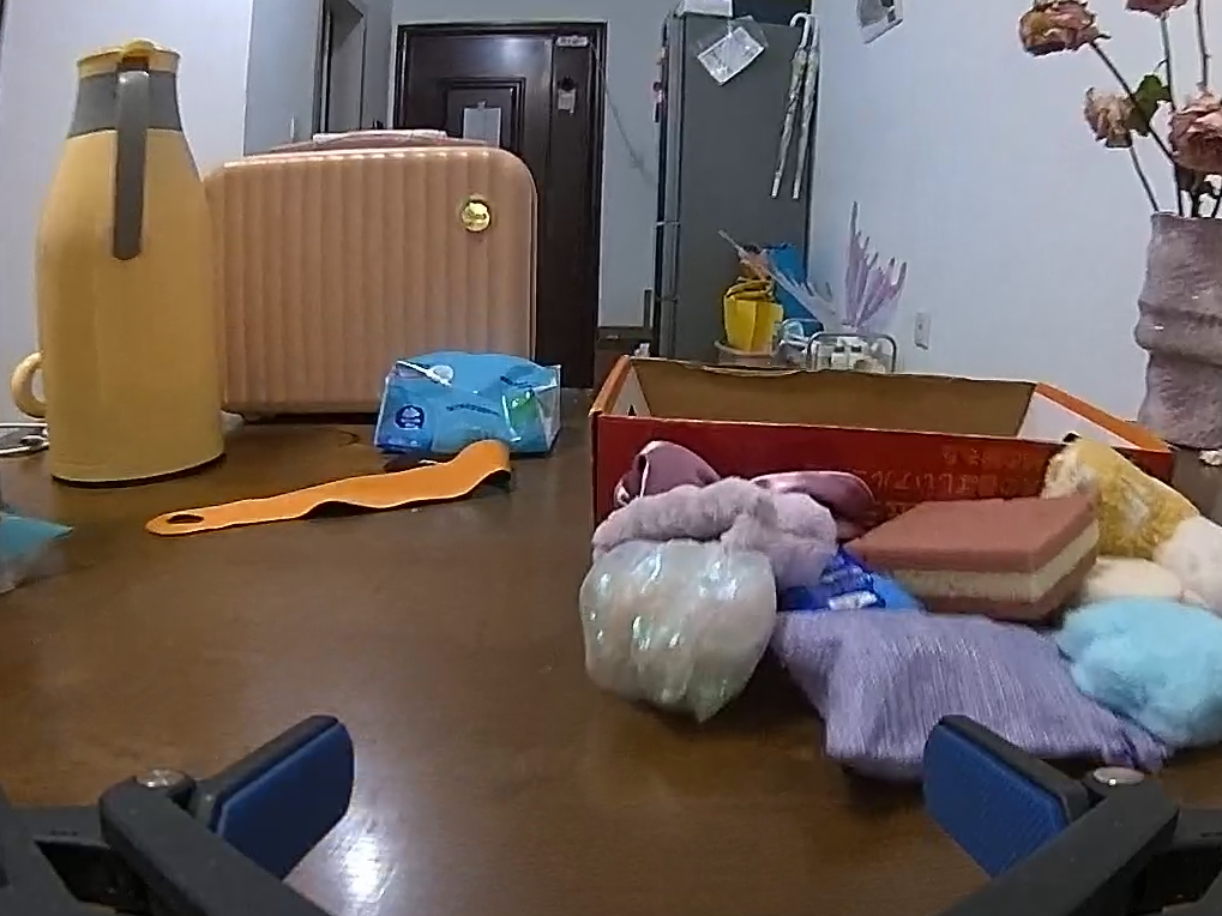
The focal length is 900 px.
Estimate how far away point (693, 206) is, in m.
3.203
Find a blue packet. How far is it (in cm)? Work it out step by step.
Pixel: (473, 407)
Endpoints: (379, 405), (560, 405)
Apparent span = 560 - 379 = 181 px
Physical span ~ 13.5 cm
Distance = focal length * physical span / apparent span = 900 * 13.5 / 181 = 67.1 cm
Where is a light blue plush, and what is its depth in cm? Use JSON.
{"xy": [1168, 664], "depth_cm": 27.7}
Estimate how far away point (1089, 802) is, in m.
0.097
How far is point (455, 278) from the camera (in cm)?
71.9
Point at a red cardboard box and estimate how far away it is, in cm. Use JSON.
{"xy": [826, 437], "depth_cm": 45.0}
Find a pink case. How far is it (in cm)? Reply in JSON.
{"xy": [377, 281], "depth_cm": 71.2}
